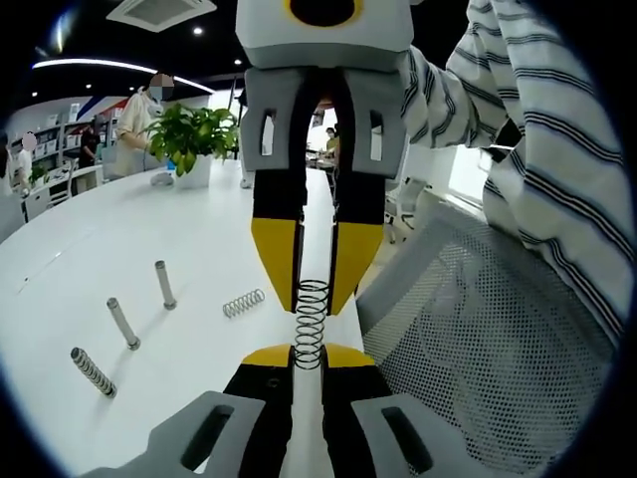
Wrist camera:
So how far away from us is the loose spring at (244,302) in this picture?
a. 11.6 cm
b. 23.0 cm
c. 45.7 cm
b.
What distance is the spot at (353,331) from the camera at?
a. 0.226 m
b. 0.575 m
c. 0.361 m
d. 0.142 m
a.
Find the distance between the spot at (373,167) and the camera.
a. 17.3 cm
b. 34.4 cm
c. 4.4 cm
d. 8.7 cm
d.
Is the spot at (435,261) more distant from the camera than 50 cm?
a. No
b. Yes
a.
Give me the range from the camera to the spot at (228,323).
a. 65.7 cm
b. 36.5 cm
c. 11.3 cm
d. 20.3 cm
d.
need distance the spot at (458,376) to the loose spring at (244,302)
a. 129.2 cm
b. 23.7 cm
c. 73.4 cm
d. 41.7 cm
b.
